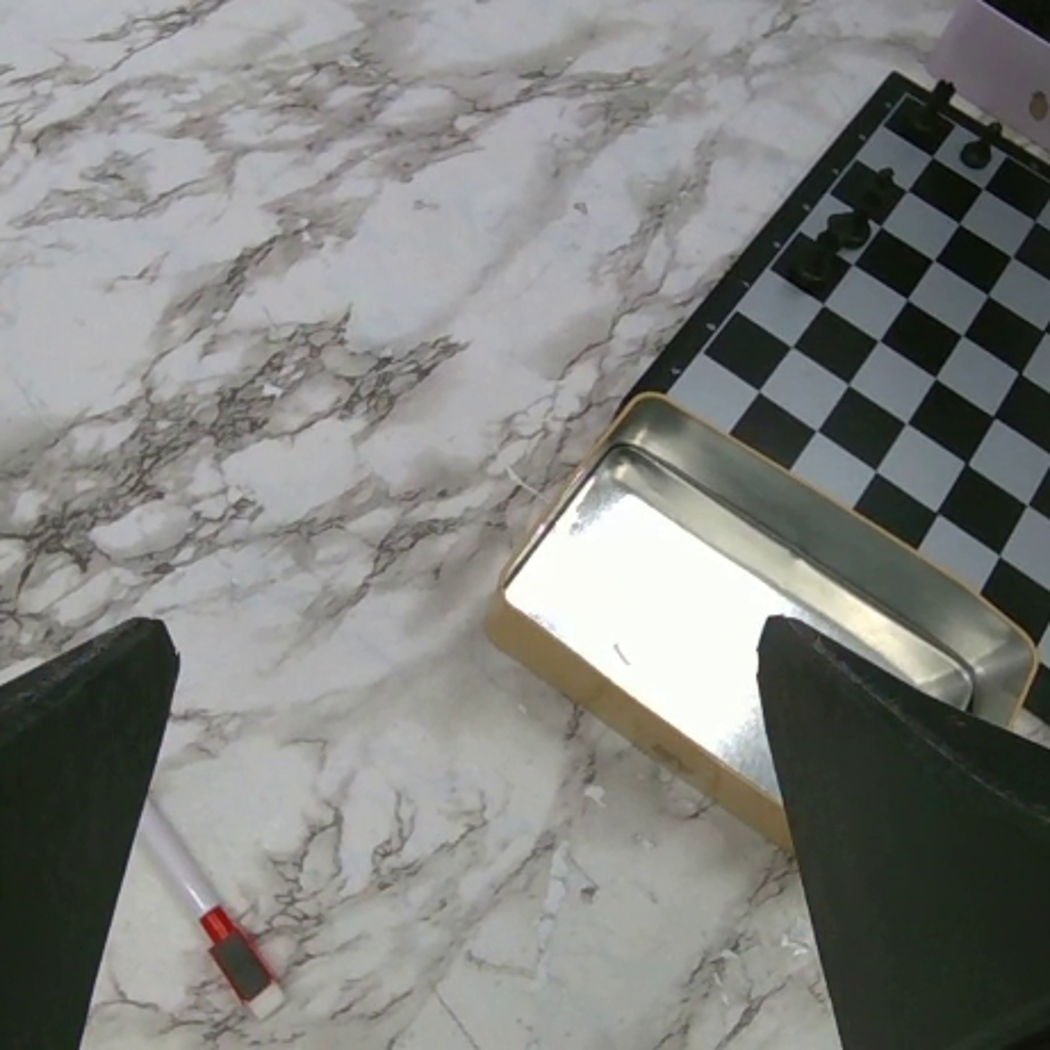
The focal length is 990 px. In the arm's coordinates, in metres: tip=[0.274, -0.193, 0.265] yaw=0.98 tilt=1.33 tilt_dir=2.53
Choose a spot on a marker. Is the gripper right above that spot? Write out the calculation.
Marker: at (235, 953)
Going straight down, the gripper lands at: (412, 855)
Gap right in the picture ≈ -0.061 m
Gap up in the picture ≈ -0.035 m
Picture right, in the arm's axes = (cos(yaw), sin(yaw)) = (cos(0.98), sin(0.98)) = (0.557, 0.830)
Picture up, in the arm's axes = (-sin(yaw), cos(yaw)) = (-0.830, 0.557)
Move = gap right × picture right + gap up × picture up = -0.061 × (0.557, 0.830) + (-0.035) × (-0.830, 0.557) = (-0.005, -0.070) m
Target = tip + move = (0.274, -0.193) + (-0.005, -0.070) = (0.269, -0.263) m
Length of the move = √((-0.005)² + (-0.070)²) = 0.070 m
Lined up (within 0.02 m)? 0.070 ≥ 0.02, so no
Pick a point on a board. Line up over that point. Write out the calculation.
Board: at (960, 383)
Going straight down, the gripper lands at: (412, 855)
Gap right in the picture ≈ 0.250 m
Gap up in the picture ≈ 0.213 m
Picture right, in the arm's axes = (cos(yaw), sin(yaw)) = (cos(0.98), sin(0.98)) = (0.557, 0.830)
Picture up, in the arm's axes = (-sin(yaw), cos(yaw)) = (-0.830, 0.557)
Move = gap right × picture right + gap up × picture up = 0.250 × (0.557, 0.830) + 0.213 × (-0.830, 0.557) = (-0.038, 0.326) m
Target = tip + move = (0.274, -0.193) + (-0.038, 0.326) = (0.236, 0.133) m
Length of the move = √((-0.038)² + 0.326²) = 0.328 m
Lined up to begin with (within 0.02 m)? 0.328 ≥ 0.02, so no
